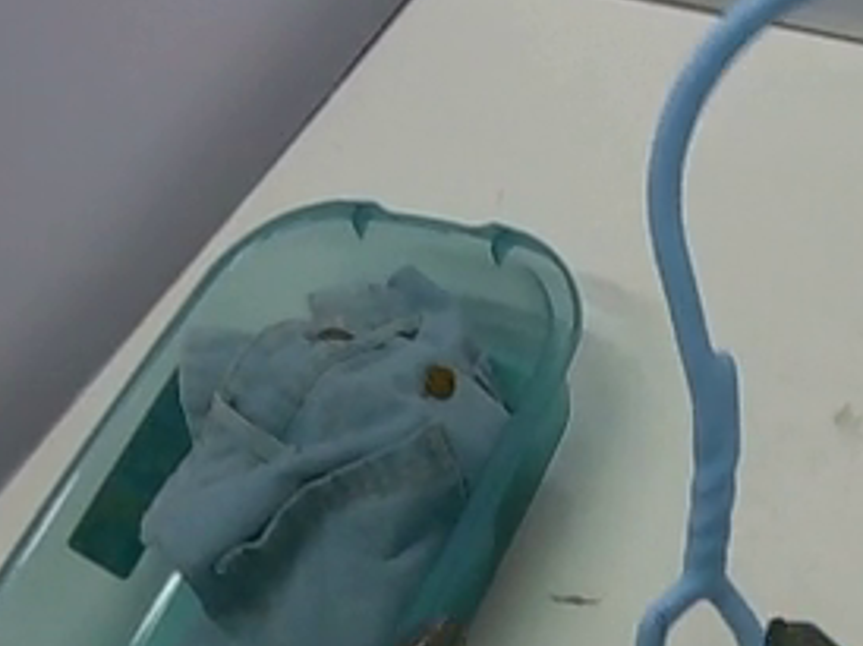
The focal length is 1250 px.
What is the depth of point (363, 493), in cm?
58.2
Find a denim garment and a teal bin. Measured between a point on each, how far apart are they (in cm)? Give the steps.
Denim garment: pixel (344, 426), depth: about 59.4 cm
Teal bin: pixel (86, 606), depth: about 68.5 cm
Gap across the image: about 19.0 cm
Depth gap = 68.5 - 59.4 = 9.1 cm
Straight-line distance = sqrt(gap across the image^2 + depth gap^2) = sqrt(19.0^2 + 9.1^2) = 21.1 cm
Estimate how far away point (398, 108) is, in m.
0.891
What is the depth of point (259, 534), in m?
0.574
